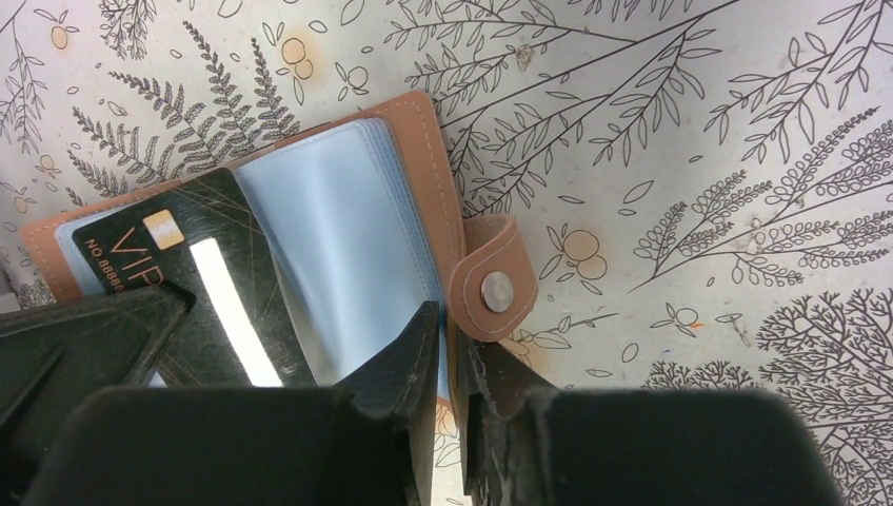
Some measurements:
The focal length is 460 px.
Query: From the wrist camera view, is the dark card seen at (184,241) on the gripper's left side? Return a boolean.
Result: true
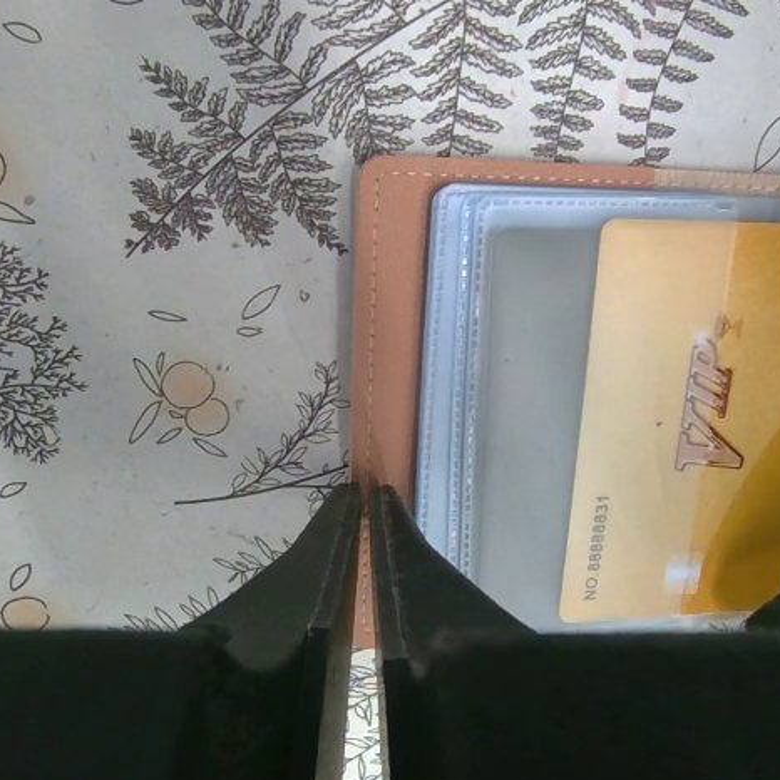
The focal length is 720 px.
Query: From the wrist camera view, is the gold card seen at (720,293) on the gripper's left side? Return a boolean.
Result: false
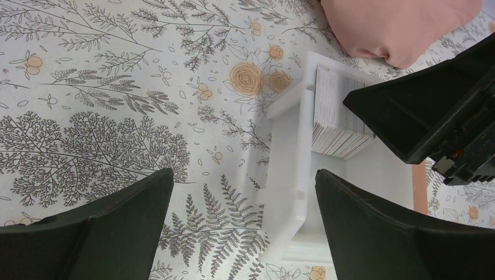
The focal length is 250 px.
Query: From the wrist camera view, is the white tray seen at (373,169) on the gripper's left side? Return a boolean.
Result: false
